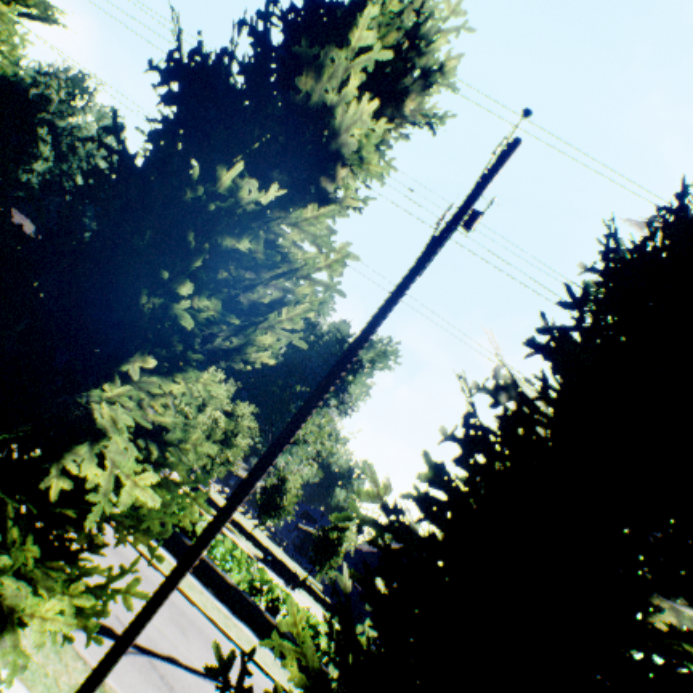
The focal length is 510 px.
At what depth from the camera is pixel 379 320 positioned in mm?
8611

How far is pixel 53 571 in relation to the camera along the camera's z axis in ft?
14.7

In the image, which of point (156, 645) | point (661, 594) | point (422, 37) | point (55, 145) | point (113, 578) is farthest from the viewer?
point (55, 145)

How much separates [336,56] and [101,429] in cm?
450

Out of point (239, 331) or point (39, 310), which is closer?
point (39, 310)

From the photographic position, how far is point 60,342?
17.0 ft

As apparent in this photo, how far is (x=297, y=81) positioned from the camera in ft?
16.9

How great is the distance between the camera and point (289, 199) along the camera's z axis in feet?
19.4

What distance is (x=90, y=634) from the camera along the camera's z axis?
471 cm

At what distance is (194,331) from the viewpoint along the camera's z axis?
18.5 feet

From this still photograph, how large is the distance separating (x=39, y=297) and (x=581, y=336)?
18.8 ft

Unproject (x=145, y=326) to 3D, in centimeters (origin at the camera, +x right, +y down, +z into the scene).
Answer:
(-186, -20, 452)

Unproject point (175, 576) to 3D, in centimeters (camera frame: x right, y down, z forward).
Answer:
(-238, 313, 710)

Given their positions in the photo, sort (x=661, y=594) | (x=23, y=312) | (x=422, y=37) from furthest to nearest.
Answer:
(x=422, y=37)
(x=661, y=594)
(x=23, y=312)

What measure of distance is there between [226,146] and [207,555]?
19.7 m

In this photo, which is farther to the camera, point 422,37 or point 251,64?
point 422,37

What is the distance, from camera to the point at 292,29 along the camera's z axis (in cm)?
619

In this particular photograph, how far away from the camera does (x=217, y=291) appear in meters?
5.22

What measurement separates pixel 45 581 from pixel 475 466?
3.96m

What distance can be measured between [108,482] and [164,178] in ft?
9.29

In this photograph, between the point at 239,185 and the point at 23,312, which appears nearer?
the point at 23,312

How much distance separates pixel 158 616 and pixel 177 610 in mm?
1869

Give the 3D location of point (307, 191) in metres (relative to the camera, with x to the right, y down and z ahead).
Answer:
(-0.51, -1.93, 6.18)
